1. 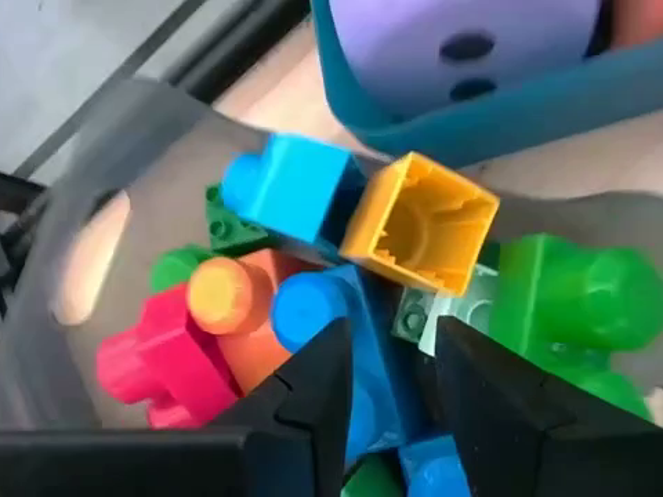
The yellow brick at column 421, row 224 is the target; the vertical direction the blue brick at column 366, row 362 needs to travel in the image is up.
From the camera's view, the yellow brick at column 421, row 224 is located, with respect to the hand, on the right.
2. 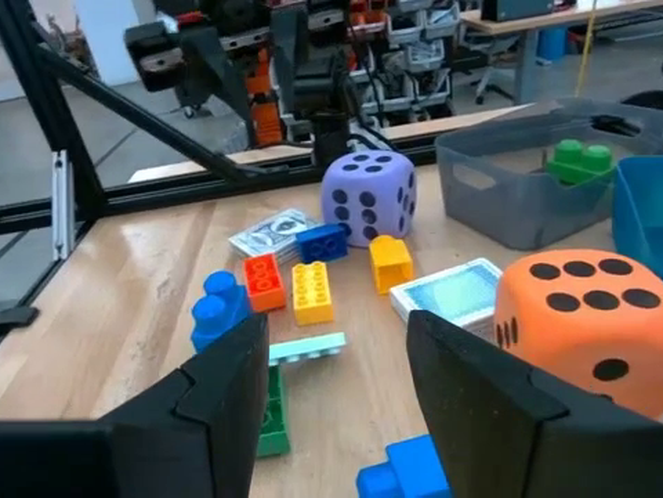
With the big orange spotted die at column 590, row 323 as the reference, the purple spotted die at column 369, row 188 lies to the left in the picture.
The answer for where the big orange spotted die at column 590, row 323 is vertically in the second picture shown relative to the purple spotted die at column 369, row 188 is down.
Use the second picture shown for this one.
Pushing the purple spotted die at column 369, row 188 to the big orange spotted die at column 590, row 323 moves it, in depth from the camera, closer
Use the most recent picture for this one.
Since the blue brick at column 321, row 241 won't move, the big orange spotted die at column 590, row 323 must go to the left in the image to meet it.
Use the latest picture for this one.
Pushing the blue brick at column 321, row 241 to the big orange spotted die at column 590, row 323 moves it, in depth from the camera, closer
